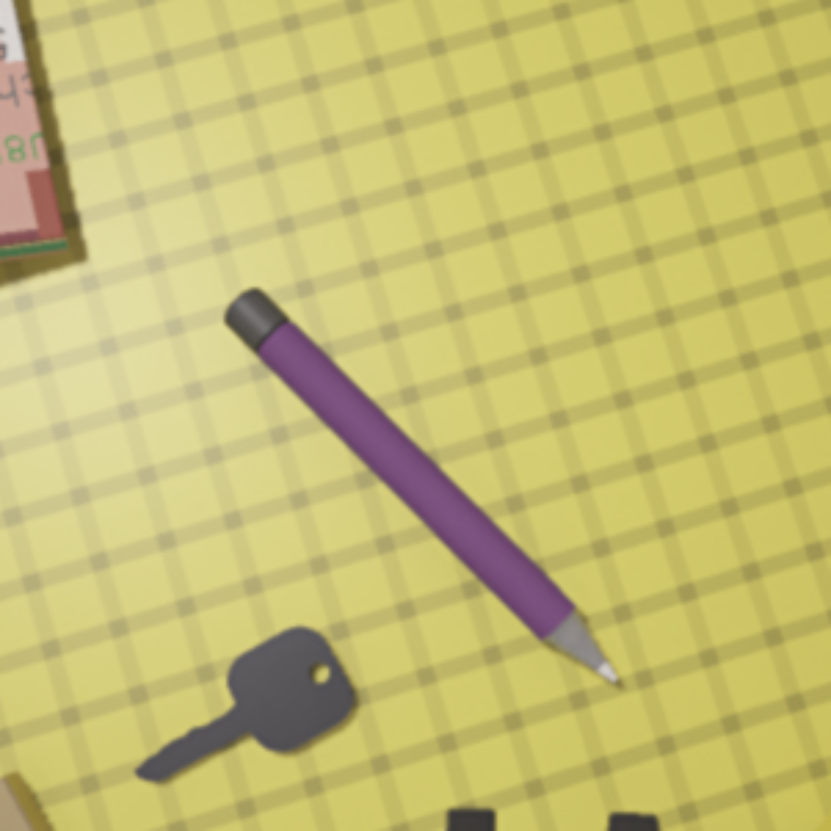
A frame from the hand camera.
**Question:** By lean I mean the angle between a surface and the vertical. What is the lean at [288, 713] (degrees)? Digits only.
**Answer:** 90

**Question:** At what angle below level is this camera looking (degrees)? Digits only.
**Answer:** 79

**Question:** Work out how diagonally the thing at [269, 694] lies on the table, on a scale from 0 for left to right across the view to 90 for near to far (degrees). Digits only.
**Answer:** 29

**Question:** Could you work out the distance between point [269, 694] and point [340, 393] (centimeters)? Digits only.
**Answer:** 6.1

